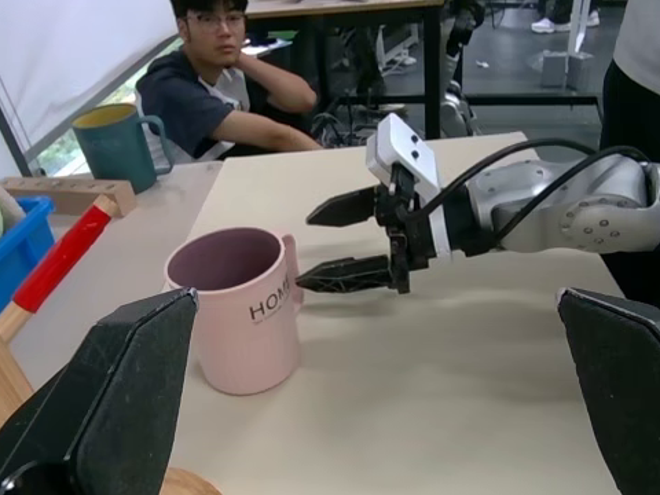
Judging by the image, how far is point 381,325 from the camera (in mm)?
430

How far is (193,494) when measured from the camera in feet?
1.02

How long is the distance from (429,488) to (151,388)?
272 millimetres

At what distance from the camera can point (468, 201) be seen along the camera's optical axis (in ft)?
1.27

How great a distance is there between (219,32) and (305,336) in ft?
3.79

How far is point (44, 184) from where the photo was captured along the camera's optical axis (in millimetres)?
706

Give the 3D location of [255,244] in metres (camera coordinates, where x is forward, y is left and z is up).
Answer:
(0.393, 0.054, 0.002)

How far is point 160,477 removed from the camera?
0.264 ft

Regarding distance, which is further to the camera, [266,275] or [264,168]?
[264,168]

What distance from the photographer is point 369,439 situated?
0.34 metres

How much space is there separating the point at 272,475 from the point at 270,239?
0.509ft

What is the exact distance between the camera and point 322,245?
53.5cm

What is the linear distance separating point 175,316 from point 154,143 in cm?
70.9

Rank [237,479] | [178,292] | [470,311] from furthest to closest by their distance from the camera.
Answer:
[470,311] → [237,479] → [178,292]

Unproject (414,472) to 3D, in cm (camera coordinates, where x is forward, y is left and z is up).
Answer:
(31.8, -5.0, -13.5)

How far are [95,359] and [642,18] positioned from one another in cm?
75.2

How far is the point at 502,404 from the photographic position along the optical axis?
1.148 ft

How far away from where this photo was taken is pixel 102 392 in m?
0.07

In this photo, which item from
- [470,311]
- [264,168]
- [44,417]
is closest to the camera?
[44,417]

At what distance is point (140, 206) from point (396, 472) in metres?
0.50

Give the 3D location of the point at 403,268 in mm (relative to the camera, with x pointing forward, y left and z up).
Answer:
(393, -53, -16)

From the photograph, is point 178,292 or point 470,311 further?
point 470,311

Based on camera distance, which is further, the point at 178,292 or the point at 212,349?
the point at 212,349
